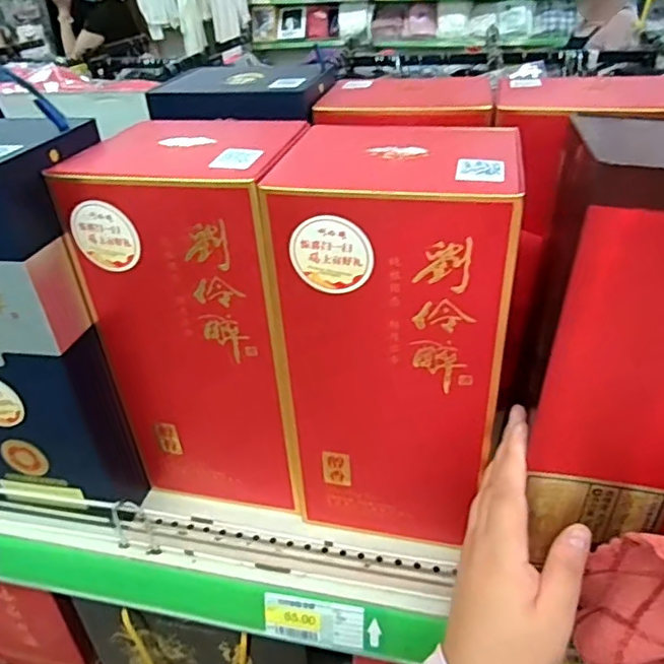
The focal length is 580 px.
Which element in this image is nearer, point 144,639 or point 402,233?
point 402,233

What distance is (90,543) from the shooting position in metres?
0.489

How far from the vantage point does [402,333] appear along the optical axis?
0.359m

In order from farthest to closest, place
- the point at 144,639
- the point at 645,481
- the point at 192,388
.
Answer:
the point at 144,639 > the point at 192,388 > the point at 645,481

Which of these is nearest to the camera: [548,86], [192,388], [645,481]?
[645,481]

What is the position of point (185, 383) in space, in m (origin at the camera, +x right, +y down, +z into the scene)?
(-0.114, 0.040, 0.449)

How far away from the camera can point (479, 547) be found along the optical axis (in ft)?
1.142

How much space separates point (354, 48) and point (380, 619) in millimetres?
2265

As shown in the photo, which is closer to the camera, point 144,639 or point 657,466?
point 657,466

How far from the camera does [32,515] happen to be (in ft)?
1.632

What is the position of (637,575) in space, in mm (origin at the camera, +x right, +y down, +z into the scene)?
(182, 145, 344)

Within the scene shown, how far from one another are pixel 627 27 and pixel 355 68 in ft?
3.726

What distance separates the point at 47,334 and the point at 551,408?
0.325m

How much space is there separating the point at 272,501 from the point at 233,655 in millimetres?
184

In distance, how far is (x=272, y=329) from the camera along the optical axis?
1.279 ft

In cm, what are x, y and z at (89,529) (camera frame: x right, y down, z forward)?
(-20.5, 16.7, 48.8)

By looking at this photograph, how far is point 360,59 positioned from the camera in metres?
2.291

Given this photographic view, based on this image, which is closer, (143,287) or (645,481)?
(645,481)

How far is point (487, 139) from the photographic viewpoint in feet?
1.236

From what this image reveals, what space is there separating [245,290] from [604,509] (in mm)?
265

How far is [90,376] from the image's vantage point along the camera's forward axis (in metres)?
0.439

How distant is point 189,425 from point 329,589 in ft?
0.555

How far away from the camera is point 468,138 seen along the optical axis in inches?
14.82
